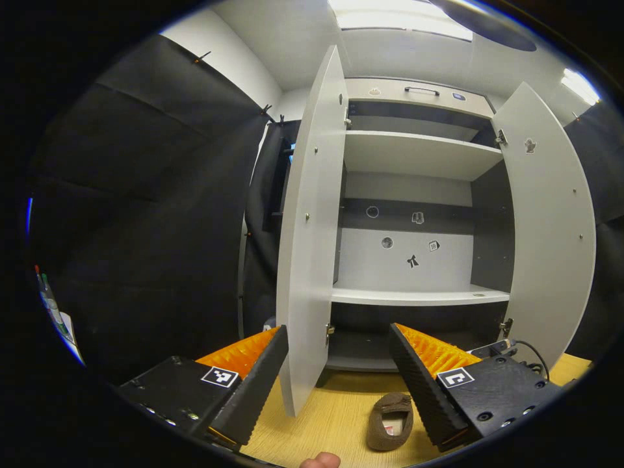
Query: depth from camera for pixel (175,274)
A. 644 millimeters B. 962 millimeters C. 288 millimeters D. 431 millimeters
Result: A
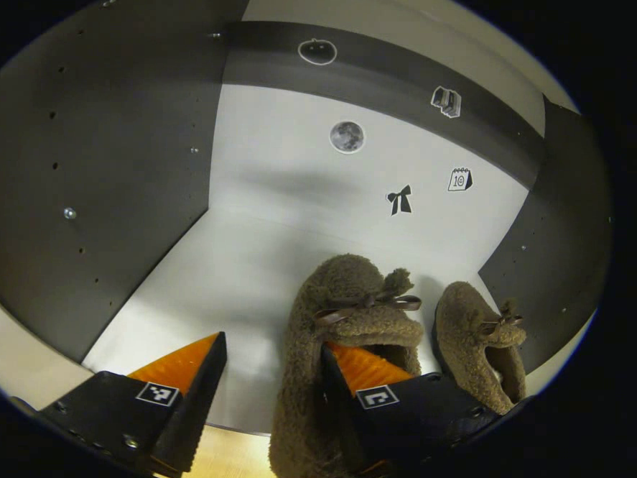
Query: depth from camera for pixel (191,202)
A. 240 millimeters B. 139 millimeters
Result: A
